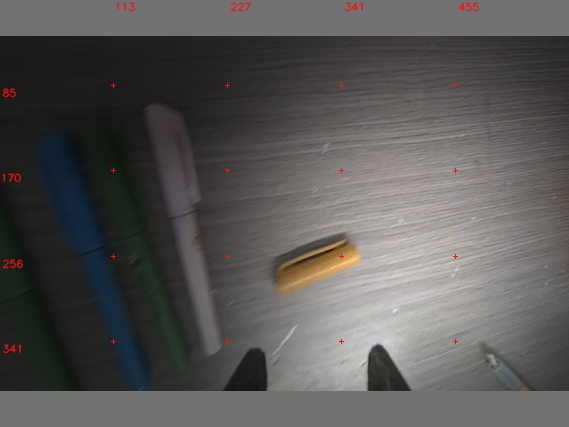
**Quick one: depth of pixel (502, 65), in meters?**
0.222

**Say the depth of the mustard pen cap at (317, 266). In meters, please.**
0.196

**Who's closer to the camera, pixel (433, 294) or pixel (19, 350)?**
pixel (19, 350)

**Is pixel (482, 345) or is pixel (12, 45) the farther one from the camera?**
pixel (482, 345)

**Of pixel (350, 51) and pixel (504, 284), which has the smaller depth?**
pixel (350, 51)

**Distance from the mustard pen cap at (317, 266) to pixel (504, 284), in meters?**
0.171

